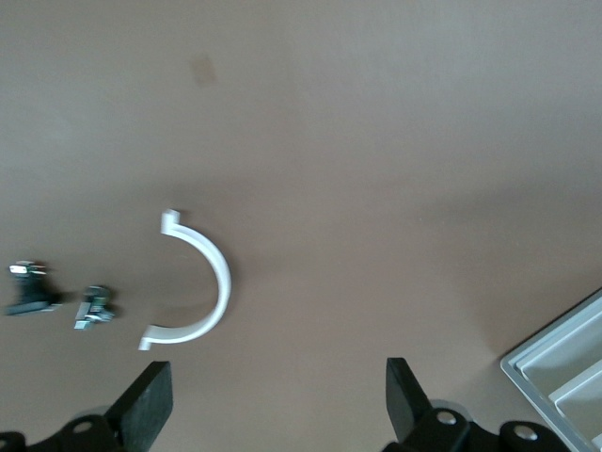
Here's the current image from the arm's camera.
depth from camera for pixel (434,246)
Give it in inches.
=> 18.9
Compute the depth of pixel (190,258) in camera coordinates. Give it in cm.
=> 46.6
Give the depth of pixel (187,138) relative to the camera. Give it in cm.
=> 42.2
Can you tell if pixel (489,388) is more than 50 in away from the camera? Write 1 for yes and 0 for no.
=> 0
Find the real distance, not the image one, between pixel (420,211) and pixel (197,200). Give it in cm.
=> 28.0
